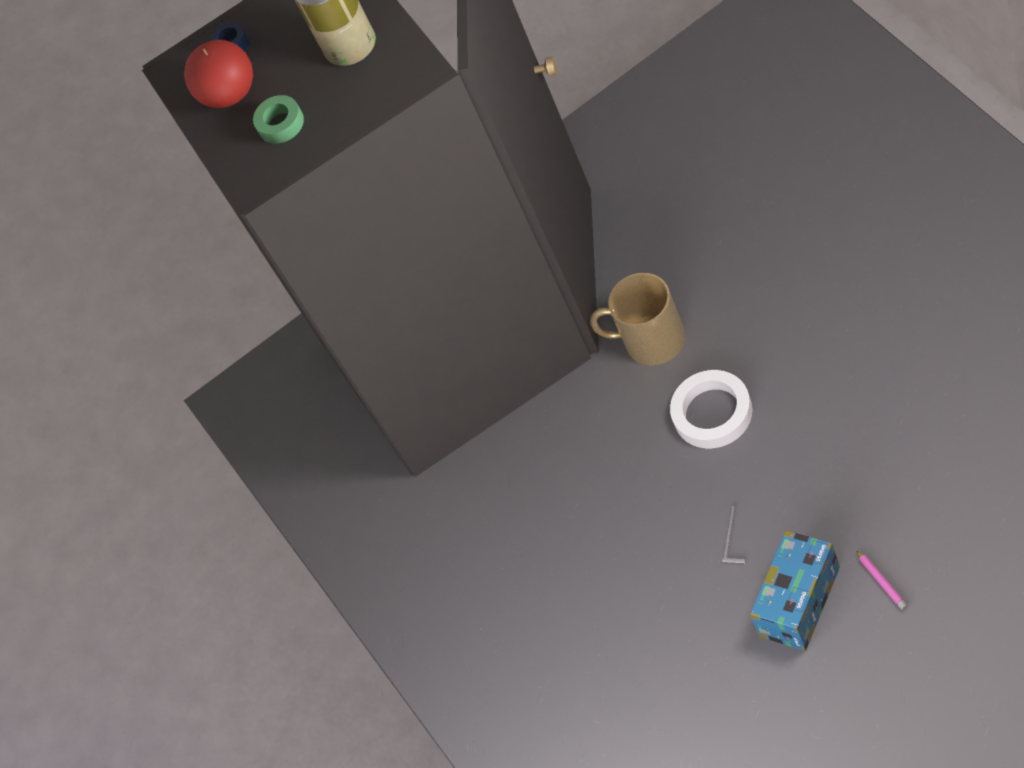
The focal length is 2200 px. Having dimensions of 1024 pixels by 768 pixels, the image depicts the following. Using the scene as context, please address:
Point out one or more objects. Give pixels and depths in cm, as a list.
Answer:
- pen (882, 581): 282.0 cm

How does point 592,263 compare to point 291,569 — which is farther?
point 291,569

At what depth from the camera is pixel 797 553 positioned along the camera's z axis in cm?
280.3

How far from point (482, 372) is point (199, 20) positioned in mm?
2019

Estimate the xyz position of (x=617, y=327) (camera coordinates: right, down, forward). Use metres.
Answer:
(0.146, -0.078, 3.050)

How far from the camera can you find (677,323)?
3.057 metres

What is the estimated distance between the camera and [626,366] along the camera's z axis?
3.102 metres

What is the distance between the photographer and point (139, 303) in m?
4.411

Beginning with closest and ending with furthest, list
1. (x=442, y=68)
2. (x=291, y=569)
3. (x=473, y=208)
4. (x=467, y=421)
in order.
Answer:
1. (x=442, y=68)
2. (x=473, y=208)
3. (x=467, y=421)
4. (x=291, y=569)

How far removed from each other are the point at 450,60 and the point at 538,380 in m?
1.573

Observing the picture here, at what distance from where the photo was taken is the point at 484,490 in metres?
3.062

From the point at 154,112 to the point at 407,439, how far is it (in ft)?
6.113

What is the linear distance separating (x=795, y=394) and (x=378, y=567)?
2.037 ft

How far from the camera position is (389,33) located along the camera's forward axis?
2650 millimetres

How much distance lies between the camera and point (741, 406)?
2.990 m

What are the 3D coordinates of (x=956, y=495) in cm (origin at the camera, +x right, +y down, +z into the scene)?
(57.8, 14.5, 286.4)

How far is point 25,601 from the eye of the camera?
4119mm

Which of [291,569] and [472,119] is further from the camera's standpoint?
[291,569]
